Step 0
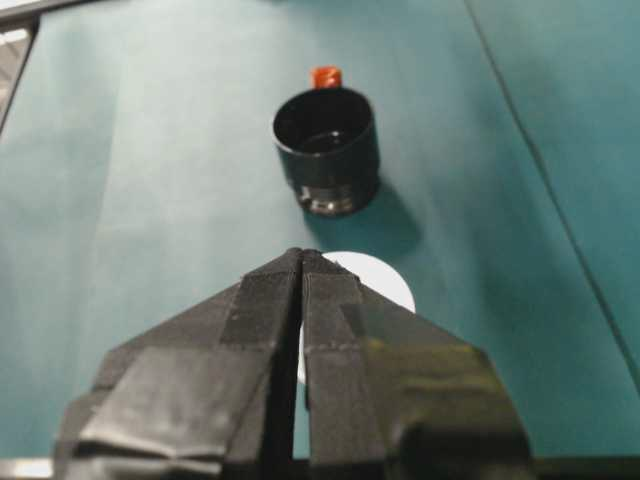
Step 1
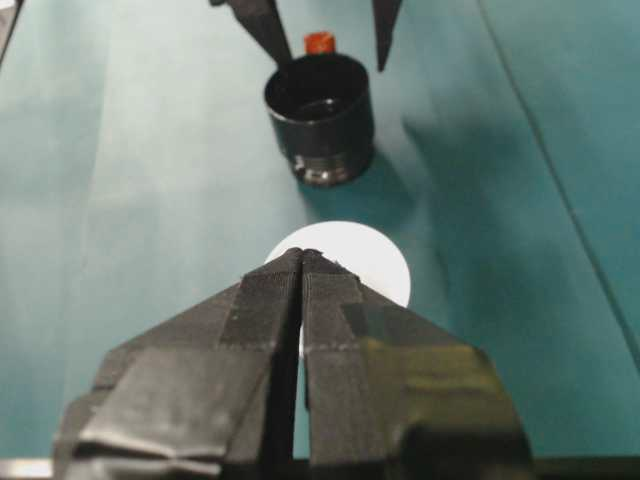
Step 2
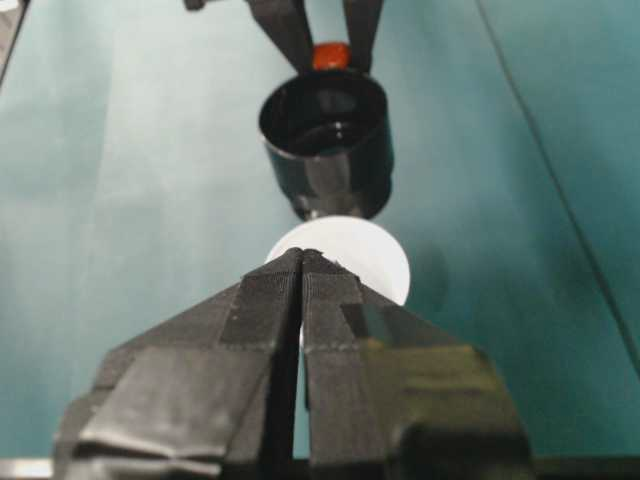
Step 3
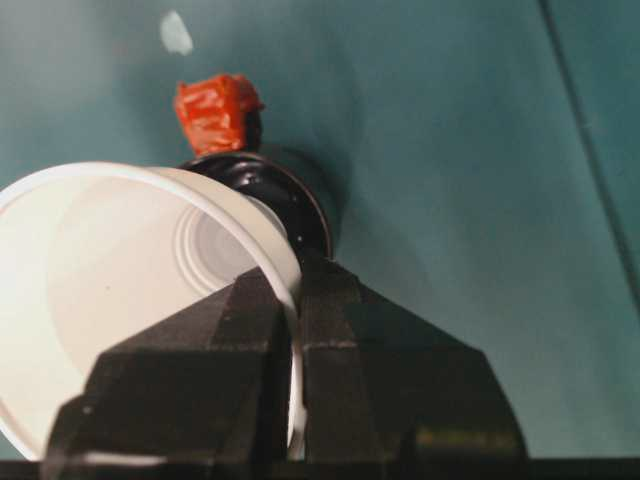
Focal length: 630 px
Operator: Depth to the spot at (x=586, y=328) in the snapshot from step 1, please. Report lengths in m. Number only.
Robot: 0.355
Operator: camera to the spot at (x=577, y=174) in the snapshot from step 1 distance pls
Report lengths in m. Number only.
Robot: 0.419
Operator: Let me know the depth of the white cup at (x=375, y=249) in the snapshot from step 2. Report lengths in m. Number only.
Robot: 0.347
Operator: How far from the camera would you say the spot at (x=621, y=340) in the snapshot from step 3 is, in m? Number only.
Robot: 0.288
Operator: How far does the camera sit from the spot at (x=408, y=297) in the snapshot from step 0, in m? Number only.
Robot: 0.323
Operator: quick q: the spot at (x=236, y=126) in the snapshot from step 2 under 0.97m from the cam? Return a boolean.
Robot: True
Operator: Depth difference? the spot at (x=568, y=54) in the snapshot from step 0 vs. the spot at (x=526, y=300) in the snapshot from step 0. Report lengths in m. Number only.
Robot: 0.141
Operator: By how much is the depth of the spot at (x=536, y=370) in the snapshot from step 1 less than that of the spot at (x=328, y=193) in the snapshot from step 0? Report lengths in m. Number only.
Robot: 0.076
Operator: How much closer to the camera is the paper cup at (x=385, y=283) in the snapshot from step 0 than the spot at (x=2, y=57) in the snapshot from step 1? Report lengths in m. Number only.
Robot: 0.289
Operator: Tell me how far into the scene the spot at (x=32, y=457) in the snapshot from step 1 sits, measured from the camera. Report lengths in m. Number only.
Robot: 0.364
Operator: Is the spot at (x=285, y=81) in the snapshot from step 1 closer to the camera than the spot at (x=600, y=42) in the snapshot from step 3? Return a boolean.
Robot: False
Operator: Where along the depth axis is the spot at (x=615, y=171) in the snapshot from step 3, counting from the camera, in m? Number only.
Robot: 0.270
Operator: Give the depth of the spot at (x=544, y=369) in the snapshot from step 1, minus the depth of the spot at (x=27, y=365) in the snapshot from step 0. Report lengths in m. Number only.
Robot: -0.077
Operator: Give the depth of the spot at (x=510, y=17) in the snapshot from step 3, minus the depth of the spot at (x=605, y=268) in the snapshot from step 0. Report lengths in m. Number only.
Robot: -0.133
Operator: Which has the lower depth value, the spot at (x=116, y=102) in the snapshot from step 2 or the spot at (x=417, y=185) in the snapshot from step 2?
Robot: spot at (x=417, y=185) in the snapshot from step 2
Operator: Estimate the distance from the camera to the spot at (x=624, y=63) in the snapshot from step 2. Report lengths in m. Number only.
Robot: 0.483
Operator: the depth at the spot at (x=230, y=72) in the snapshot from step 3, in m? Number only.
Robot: 0.272
